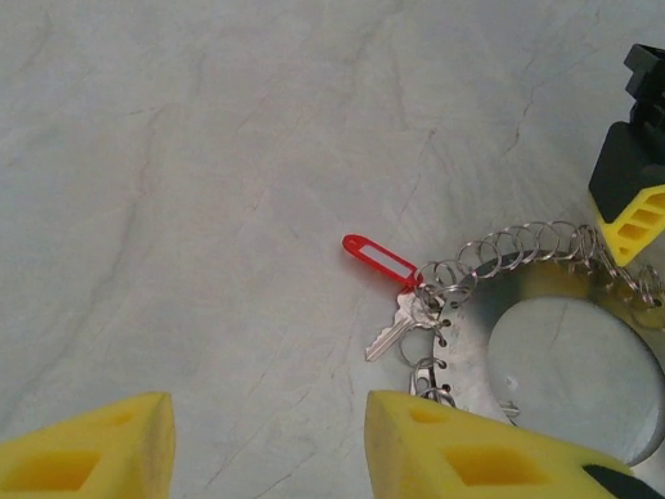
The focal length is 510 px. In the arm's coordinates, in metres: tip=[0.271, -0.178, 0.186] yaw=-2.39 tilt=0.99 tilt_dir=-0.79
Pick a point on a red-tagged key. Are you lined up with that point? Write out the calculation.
Red-tagged key: at (396, 326)
Spot straight below the gripper: (287, 484)
Error right in the image ≈ 0.062 m
Error up in the image ≈ 0.075 m
Image right, in the arm's axes = (cos(yaw), sin(yaw)) = (cos(-2.39), sin(-2.39)) = (-0.731, -0.683)
Image up, in the arm's axes = (-sin(yaw), cos(yaw)) = (0.683, -0.731)
Move = error right · image right + error up · image up = 0.062 · (-0.731, -0.683) + 0.075 · (0.683, -0.731) = (0.006, -0.097) m
Target = tip + move = (0.271, -0.178) + (0.006, -0.097) = (0.277, -0.275) m
Distance to move = √(0.006² + (-0.097)²) = 0.097 m
Lined up (within 0.02 m)? 0.097 ≥ 0.02, so no
